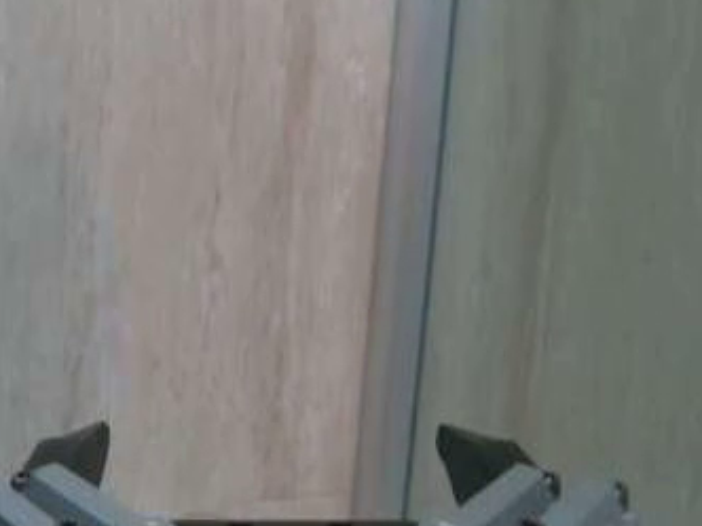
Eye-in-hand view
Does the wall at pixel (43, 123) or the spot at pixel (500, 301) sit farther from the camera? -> The spot at pixel (500, 301).
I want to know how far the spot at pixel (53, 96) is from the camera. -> Approx. 18.2 inches.
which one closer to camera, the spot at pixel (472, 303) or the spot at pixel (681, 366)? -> The spot at pixel (472, 303).
